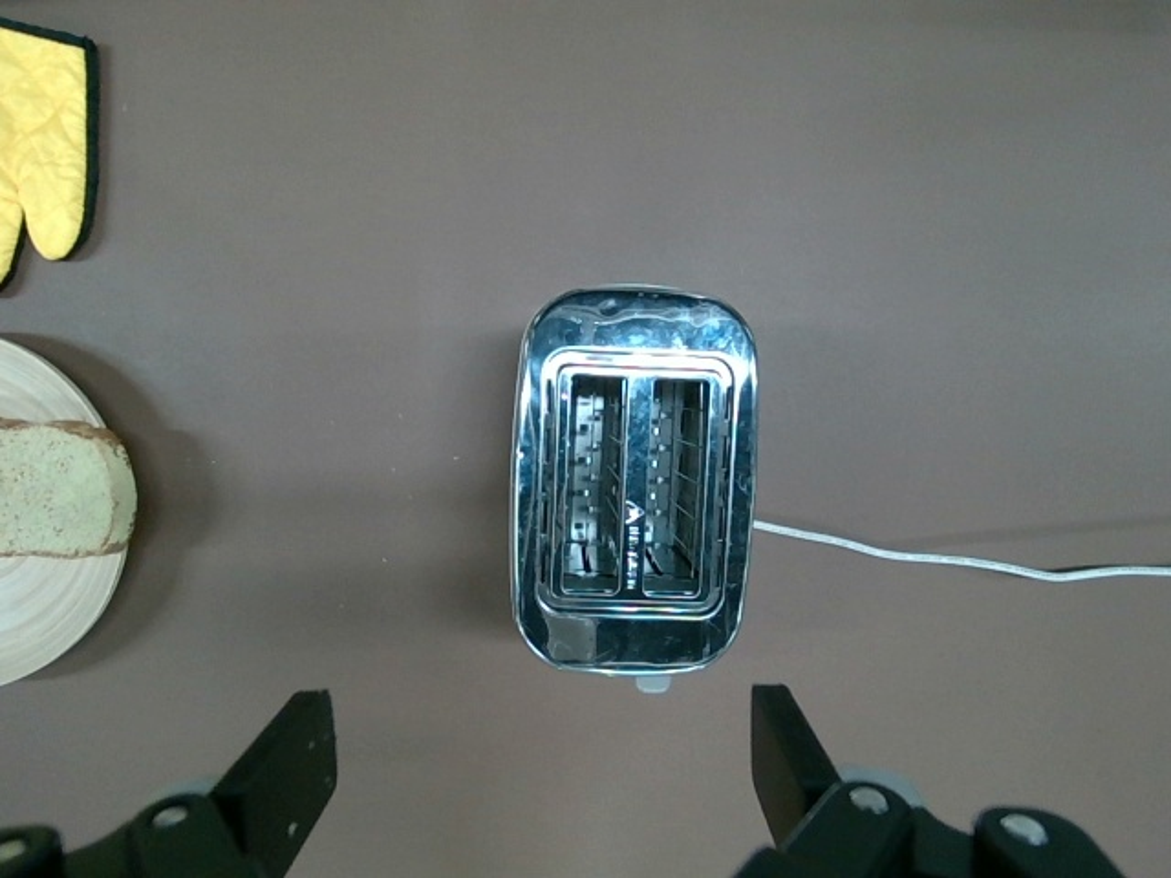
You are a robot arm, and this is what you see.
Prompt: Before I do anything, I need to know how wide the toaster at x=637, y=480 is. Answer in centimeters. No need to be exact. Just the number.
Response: 15

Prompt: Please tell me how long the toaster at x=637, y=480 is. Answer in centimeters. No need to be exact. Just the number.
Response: 25

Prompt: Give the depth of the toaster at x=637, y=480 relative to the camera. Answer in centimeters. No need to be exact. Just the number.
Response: 45

